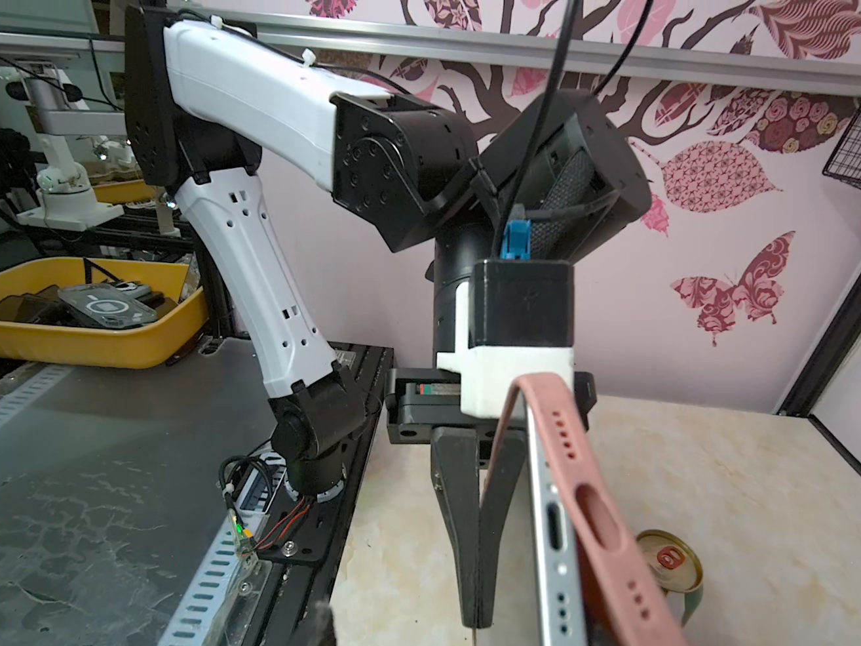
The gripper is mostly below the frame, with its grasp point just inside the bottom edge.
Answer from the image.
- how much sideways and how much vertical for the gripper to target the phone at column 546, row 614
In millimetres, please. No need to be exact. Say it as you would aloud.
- Eighteen millimetres right; nineteen millimetres up.
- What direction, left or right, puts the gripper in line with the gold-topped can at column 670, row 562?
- Right.
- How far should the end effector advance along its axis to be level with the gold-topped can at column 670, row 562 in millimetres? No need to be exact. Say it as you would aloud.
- One hundred ninety millimetres.
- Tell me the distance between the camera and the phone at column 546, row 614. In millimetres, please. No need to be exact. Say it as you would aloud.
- Seventy-five millimetres.
